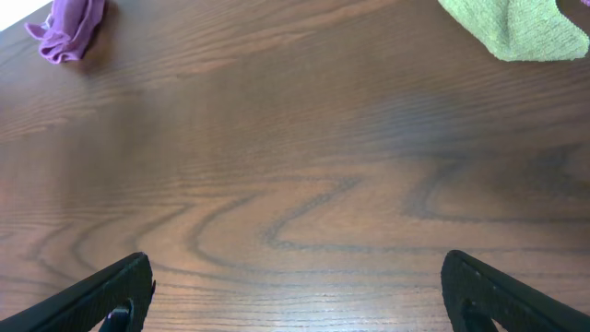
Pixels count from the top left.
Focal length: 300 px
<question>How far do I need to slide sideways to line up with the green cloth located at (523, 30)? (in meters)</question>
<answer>right by 0.177 m</answer>
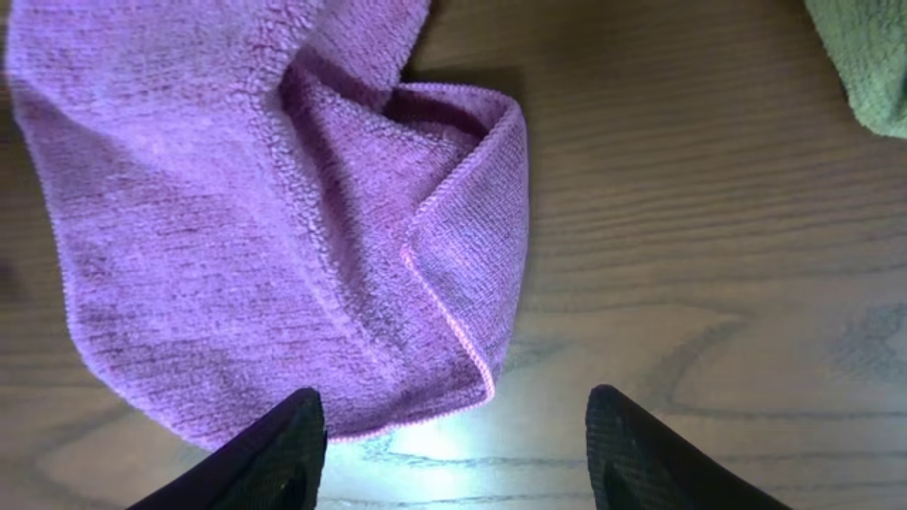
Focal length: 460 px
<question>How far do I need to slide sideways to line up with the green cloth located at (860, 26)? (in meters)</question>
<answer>right by 0.151 m</answer>
